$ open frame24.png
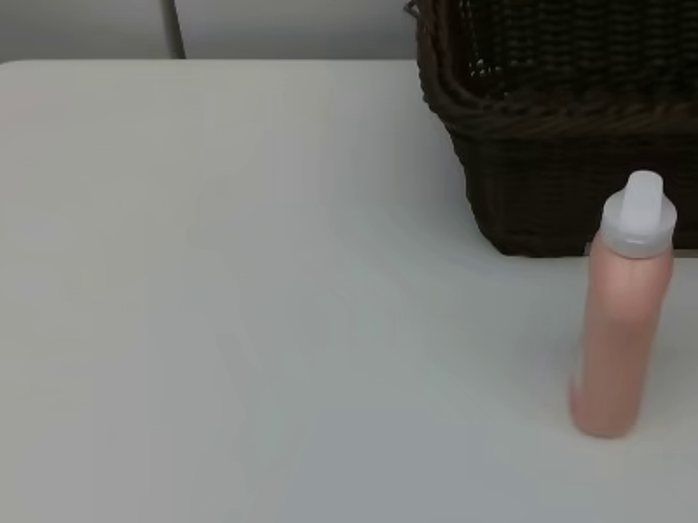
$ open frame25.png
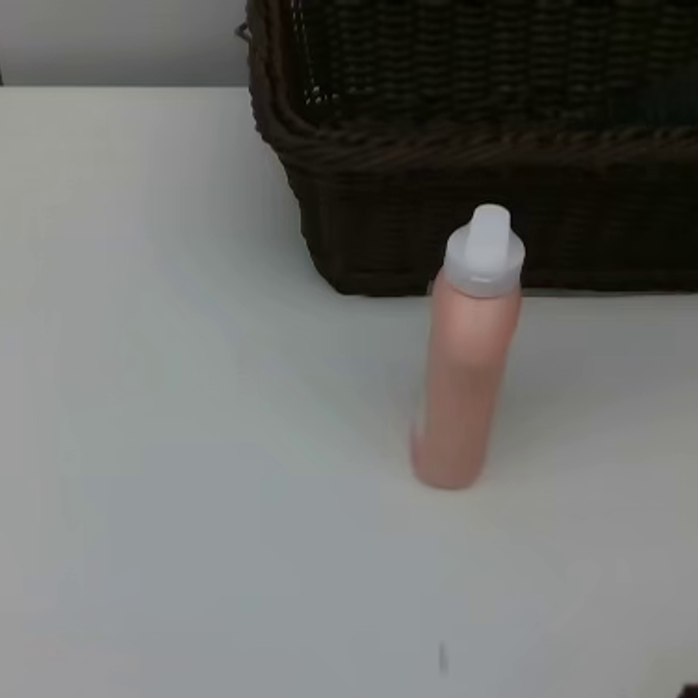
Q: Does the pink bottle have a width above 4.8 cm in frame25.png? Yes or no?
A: no
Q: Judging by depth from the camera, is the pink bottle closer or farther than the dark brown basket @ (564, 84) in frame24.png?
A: closer
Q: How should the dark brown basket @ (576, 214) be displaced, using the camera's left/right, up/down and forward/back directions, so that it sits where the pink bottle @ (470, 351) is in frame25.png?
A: left: 6.2 cm / down: 6.8 cm / back: 8.8 cm
